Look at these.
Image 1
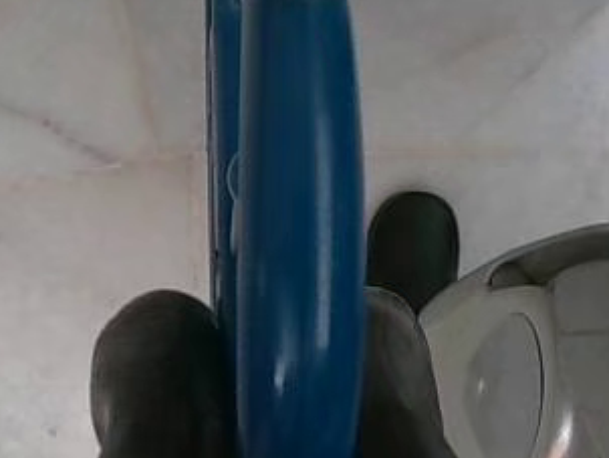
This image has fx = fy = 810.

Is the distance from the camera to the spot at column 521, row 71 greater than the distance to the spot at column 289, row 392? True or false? true
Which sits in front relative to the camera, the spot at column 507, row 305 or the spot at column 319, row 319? the spot at column 319, row 319
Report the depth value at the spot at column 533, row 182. ~64.1 centimeters
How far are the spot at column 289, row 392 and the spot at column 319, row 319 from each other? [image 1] ~0.6 centimeters
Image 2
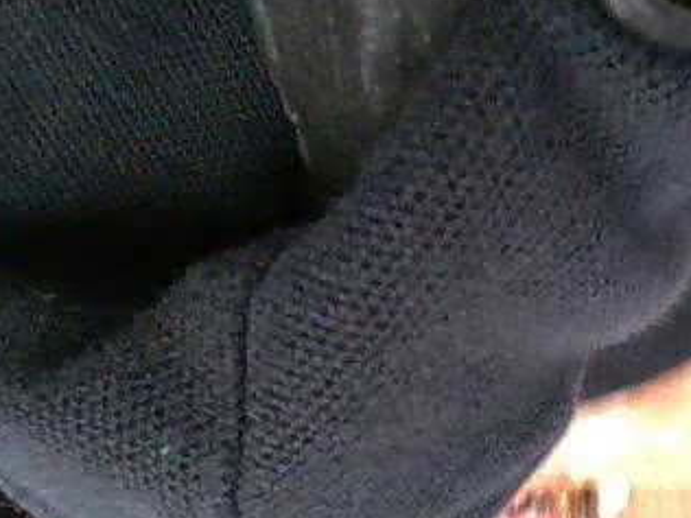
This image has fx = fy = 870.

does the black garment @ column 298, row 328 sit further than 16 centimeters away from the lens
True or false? false
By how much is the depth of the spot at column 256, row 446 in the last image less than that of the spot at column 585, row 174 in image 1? 57.4 centimeters
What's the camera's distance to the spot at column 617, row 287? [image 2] ~6.6 centimeters
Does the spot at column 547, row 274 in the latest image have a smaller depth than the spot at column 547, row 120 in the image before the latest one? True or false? true
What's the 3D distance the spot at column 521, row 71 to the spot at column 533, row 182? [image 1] ~8.0 centimeters
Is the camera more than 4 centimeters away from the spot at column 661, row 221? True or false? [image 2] true
